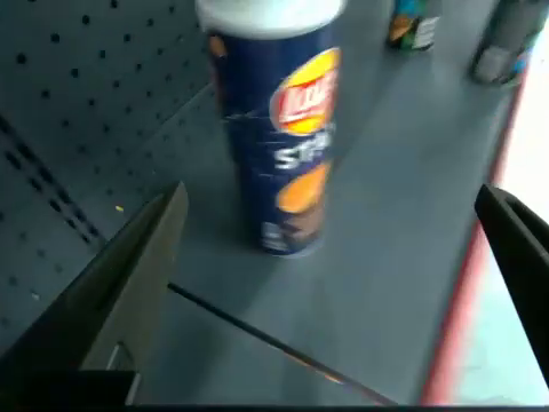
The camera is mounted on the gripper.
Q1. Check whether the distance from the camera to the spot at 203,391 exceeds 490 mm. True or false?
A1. false

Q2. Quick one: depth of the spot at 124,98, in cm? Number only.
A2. 31.9

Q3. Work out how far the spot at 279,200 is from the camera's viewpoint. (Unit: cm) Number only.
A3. 26.8

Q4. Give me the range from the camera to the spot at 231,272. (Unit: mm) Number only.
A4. 324

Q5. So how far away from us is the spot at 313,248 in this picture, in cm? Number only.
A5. 33.1

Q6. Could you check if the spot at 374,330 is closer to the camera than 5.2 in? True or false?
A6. false

